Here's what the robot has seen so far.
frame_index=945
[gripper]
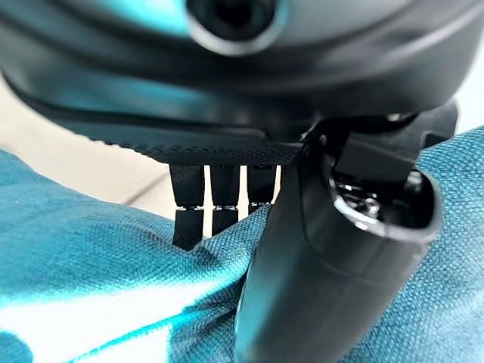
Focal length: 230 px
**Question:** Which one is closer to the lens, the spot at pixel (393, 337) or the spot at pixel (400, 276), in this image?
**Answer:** The spot at pixel (400, 276)

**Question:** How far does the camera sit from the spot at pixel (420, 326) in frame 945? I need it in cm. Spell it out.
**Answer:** Nine centimetres

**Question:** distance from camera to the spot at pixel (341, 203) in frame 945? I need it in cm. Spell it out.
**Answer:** Six centimetres

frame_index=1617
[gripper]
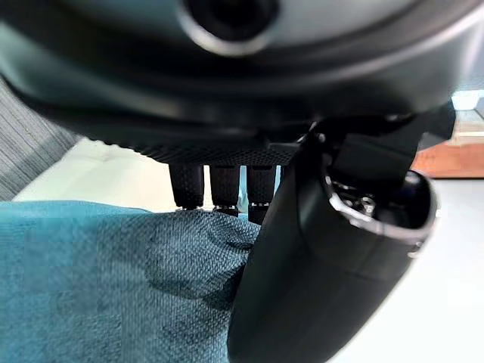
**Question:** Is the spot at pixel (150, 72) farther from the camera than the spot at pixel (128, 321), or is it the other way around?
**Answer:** The spot at pixel (128, 321)

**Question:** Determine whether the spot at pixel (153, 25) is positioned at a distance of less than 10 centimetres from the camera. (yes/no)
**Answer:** Yes

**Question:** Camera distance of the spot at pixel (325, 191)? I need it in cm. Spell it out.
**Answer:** Seven centimetres

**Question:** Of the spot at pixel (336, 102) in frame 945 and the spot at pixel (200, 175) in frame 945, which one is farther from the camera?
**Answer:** The spot at pixel (200, 175) in frame 945

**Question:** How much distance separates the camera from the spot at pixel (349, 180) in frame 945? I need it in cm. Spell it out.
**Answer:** Seven centimetres

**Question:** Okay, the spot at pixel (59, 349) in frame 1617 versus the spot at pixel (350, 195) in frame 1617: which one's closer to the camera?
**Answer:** The spot at pixel (350, 195) in frame 1617

